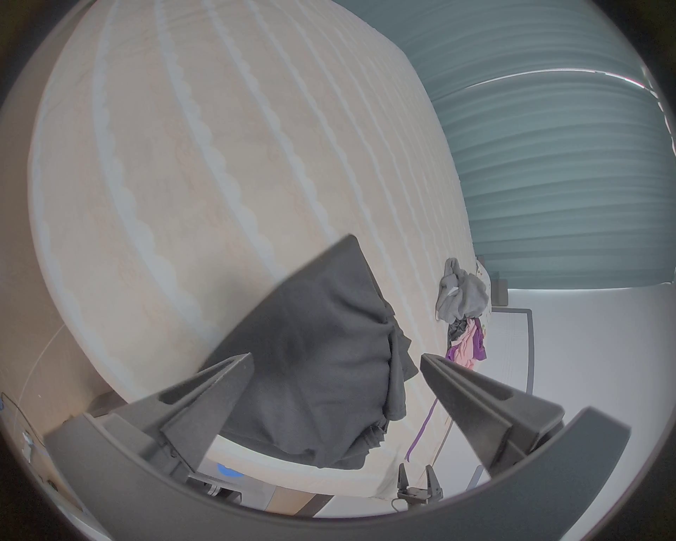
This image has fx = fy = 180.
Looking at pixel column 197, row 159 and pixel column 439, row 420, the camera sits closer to pixel column 197, row 159.
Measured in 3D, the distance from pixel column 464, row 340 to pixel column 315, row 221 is 0.67 m.
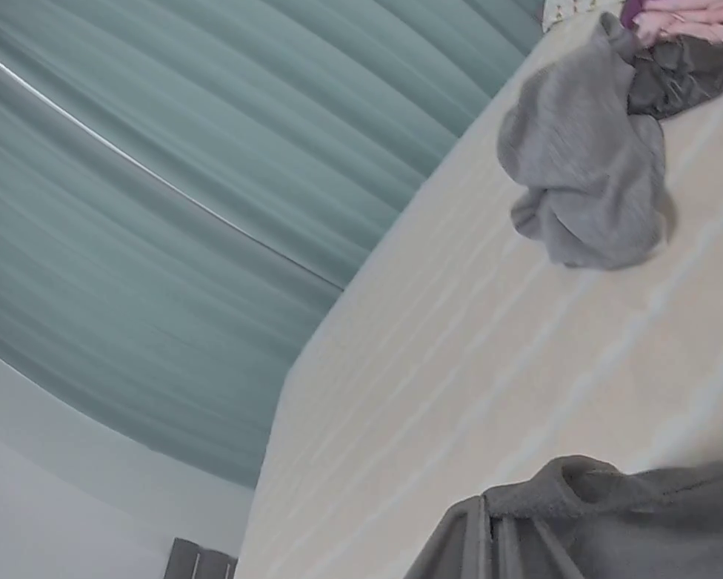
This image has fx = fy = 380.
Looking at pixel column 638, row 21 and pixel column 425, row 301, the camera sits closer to pixel column 638, row 21.
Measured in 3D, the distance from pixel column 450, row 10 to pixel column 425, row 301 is 1.18 m.
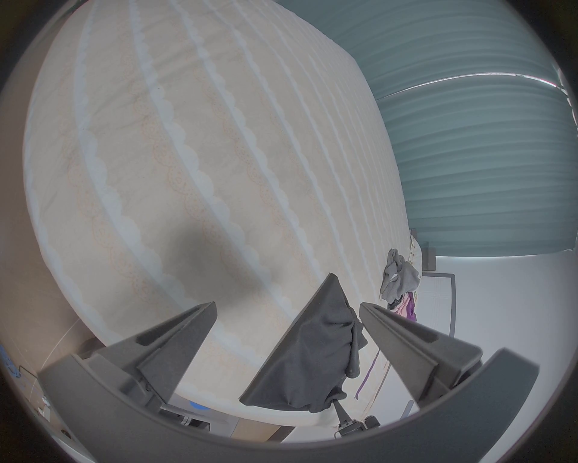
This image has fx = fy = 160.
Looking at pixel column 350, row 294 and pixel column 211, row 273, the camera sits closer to pixel column 211, row 273.
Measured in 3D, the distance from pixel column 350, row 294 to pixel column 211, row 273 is 0.30 m.
